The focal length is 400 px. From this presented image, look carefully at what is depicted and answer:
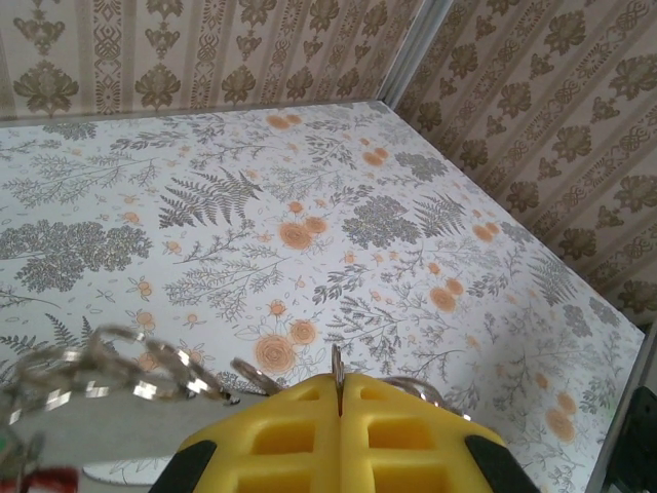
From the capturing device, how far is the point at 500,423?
1.473 ft

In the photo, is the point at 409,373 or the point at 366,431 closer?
the point at 366,431

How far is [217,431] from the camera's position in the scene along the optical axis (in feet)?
0.220

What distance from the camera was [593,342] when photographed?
62.0 cm

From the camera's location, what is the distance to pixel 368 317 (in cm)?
47.9

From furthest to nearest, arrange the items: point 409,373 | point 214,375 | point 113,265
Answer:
point 409,373
point 113,265
point 214,375

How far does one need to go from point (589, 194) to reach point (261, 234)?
631mm

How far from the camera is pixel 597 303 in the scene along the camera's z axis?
70.4cm

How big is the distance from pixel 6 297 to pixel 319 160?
1.499ft

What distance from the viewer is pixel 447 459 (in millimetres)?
59

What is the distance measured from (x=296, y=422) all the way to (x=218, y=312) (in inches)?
13.96

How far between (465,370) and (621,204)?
488 millimetres

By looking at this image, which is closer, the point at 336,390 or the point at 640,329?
the point at 336,390

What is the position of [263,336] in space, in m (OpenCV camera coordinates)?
(-0.070, 0.091, 0.409)

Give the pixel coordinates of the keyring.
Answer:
(338,362)

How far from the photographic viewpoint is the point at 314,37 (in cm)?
71.7

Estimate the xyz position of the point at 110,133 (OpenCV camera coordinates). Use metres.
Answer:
(-0.291, -0.150, 0.520)

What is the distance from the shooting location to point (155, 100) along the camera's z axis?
0.602m
